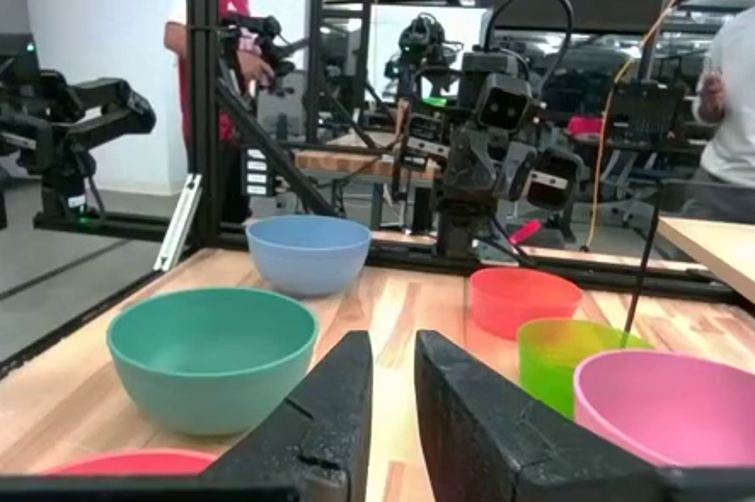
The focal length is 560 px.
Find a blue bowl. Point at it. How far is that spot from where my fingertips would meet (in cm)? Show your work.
Where the fingertips would meet: at (403, 365), depth: about 10.9 cm
Blue bowl: at (307, 268), depth: about 60.0 cm
Ahead = object depth - fingertip depth = 60.0 - 10.9 = 49.1 cm
Right of the fingertips: about -5.5 cm
Down from the fingertips: about -2.1 cm
Distance = sqrt(ahead^2 + right^2 + down^2) = sqrt(49.1^2 + (-5.5)^2 + (-2.1)^2) = 49.5 cm
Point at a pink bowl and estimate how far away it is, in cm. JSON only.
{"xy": [692, 414], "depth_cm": 39.3}
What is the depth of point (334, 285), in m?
0.63
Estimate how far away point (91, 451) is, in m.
0.36
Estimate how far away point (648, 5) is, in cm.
360.9
